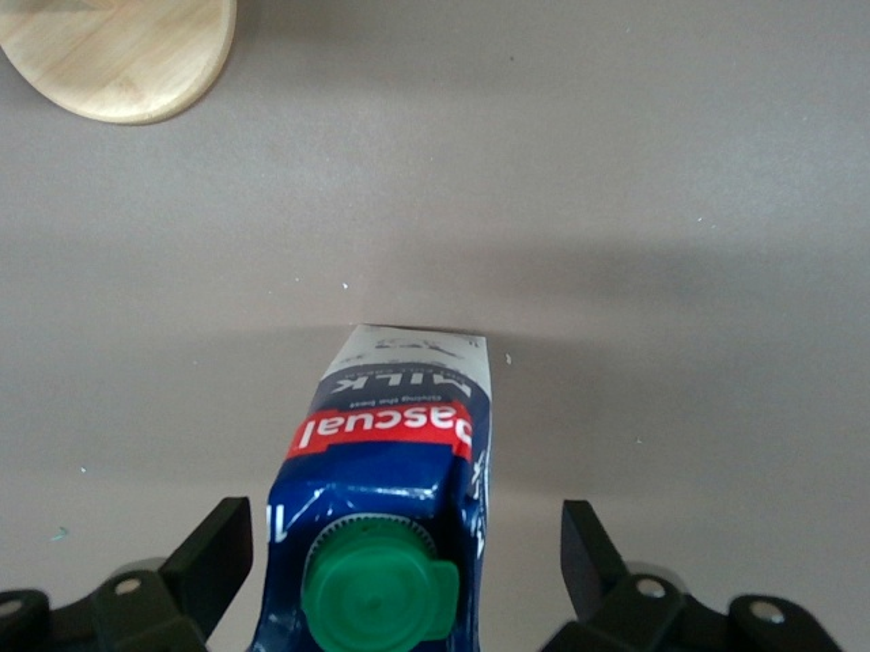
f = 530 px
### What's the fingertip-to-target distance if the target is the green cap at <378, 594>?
0.049 metres away.

